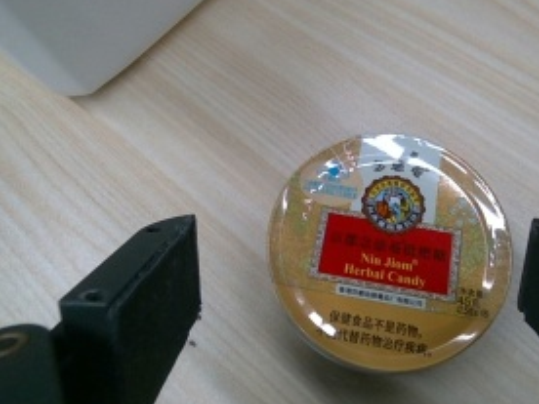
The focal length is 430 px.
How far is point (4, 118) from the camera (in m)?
0.163
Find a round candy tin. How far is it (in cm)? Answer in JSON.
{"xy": [391, 241], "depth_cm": 12.1}
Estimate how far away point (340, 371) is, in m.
0.133
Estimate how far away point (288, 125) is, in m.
0.161
